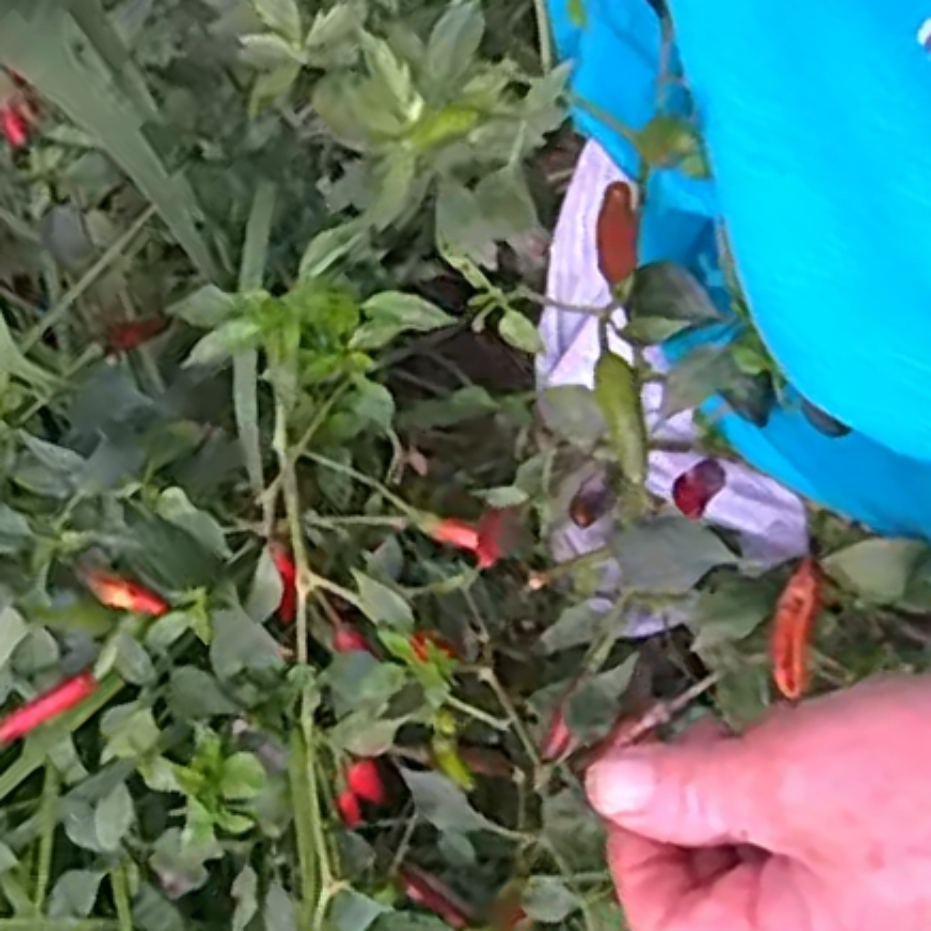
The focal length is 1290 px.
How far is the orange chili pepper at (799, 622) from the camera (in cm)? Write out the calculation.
Edge pixels: (807, 559), (784, 701)
Physical size ≈ 4.3 cm
Size in pixels = √((807 - 784)² + (701 - 559)²) = 144 px
Distance from the camera = focal length · physical size / size in pixels = 1290 · 4.3 / 144 = 38.5 cm
